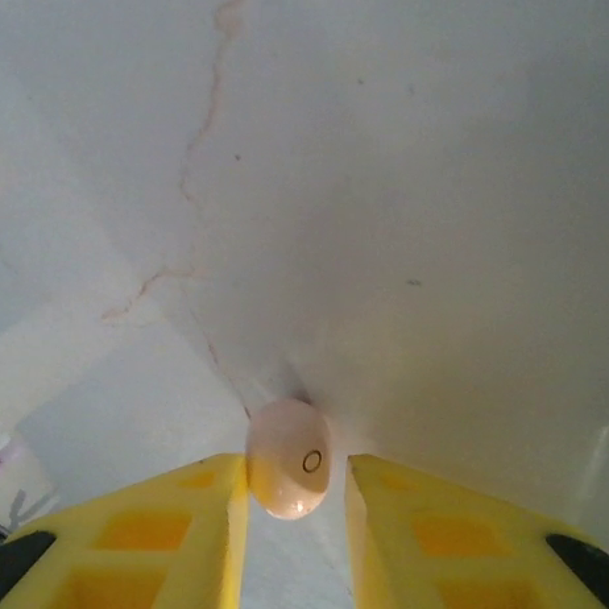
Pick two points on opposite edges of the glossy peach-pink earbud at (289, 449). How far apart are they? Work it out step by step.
Physical size ~ 2.2 cm
Edges: (289, 397), (289, 520)
Size in the image = 520 - 397 = 123 px
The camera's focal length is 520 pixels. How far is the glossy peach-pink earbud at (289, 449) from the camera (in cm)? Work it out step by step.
Distance from the camera = focal length * physical size / size in the image = 520 * 2.2 / 123 = 9.3 cm
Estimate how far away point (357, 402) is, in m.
0.087
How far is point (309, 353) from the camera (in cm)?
8.8
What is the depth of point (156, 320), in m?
0.112
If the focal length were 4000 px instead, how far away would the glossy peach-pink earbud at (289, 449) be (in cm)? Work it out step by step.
Distance from the camera = focal length * physical size / size in the image = 4000 * 2.2 / 123 = 71.5 cm
